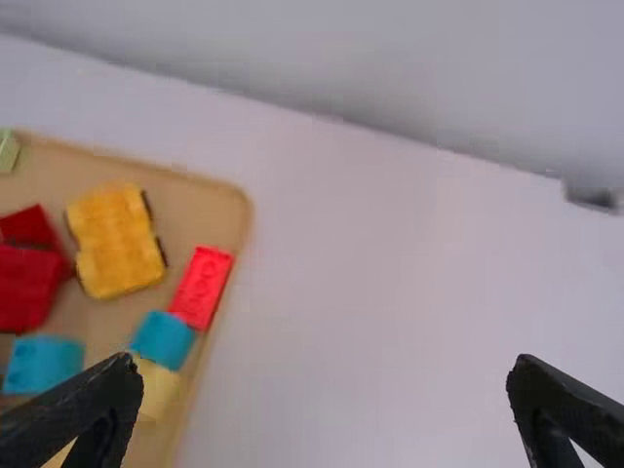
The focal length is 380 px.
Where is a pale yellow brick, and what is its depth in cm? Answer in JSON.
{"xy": [158, 391], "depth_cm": 26.6}
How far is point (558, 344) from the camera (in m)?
0.34
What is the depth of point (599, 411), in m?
0.07
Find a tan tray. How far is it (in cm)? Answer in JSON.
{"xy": [245, 209], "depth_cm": 36.3}
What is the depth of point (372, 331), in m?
0.32
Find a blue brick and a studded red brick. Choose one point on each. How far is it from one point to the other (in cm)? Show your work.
Blue brick: at (164, 337), depth ≈ 26.9 cm
Studded red brick: at (203, 285), depth ≈ 30.9 cm
Gap across the image ≈ 3.6 cm
Depth gap = 30.9 − 26.9 = 4.0 cm
Straight-line distance = √(gap across the image² + depth gap²) = √(3.6² + 4.0²) = 5.4 cm
